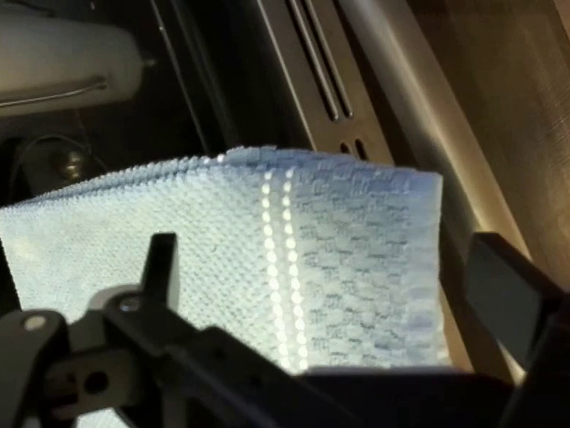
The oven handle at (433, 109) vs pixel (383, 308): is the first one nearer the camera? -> No
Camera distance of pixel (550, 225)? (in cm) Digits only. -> 109.7
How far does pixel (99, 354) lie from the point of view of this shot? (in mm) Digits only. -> 108
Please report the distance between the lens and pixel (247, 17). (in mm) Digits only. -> 265
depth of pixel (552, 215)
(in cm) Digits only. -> 108.9
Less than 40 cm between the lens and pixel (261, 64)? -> Yes
